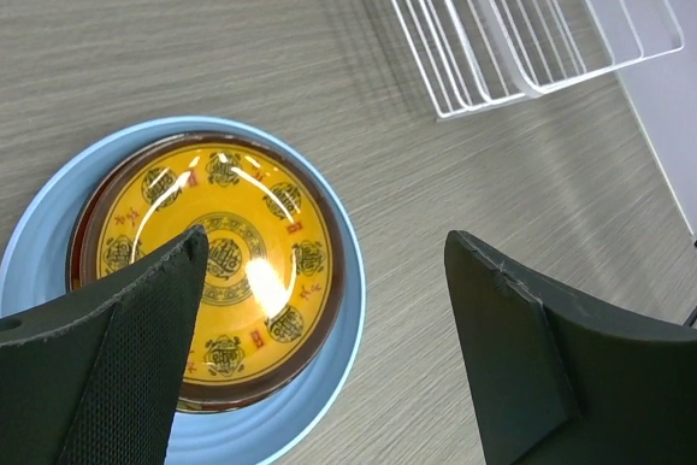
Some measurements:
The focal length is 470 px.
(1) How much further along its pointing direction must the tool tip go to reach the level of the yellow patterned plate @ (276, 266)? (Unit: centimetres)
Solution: 6.3
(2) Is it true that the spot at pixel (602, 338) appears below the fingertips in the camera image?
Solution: yes
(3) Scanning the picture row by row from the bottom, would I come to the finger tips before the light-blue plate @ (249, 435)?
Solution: no
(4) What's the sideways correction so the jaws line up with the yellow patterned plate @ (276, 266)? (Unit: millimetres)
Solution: 36 left
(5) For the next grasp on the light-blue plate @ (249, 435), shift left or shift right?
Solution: left
